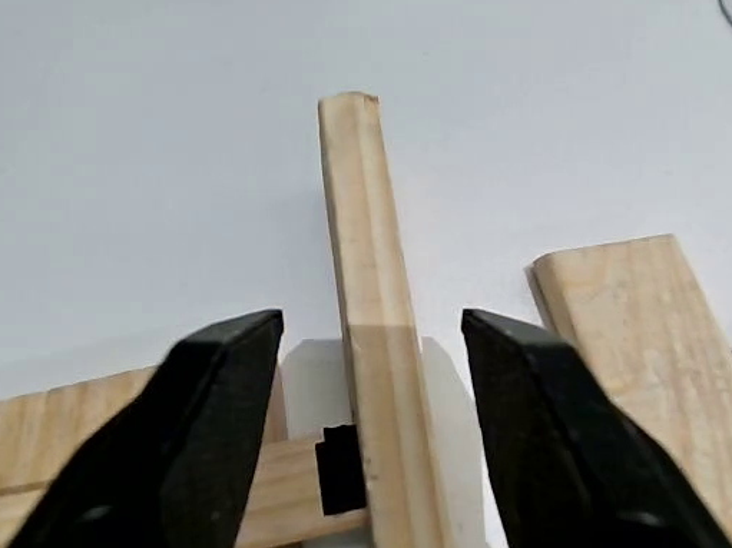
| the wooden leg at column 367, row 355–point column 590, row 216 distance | 10 cm |
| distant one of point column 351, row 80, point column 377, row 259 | point column 351, row 80 |
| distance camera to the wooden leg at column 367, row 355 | 10 cm |
